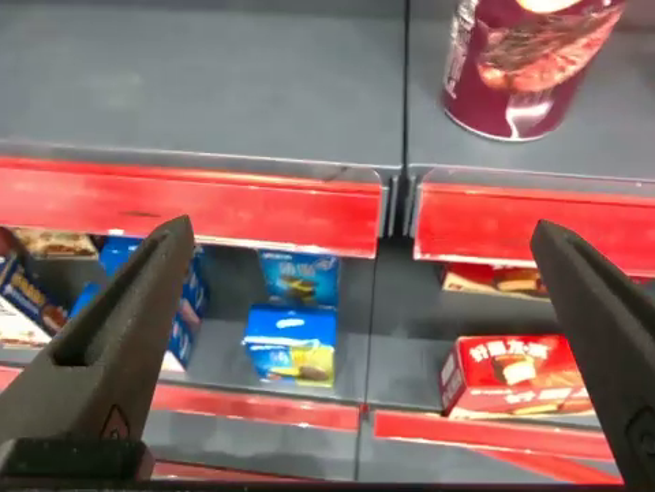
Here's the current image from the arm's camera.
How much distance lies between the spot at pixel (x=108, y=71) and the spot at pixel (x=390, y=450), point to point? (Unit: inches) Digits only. 20.5
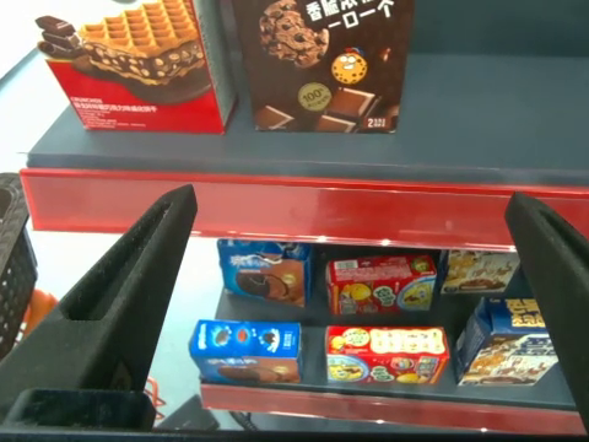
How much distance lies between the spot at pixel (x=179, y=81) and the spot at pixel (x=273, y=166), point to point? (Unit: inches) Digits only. 2.9
